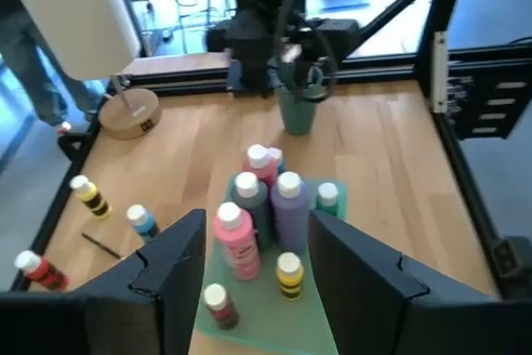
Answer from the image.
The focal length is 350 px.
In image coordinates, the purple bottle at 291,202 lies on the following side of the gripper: right.
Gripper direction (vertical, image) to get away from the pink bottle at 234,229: up.
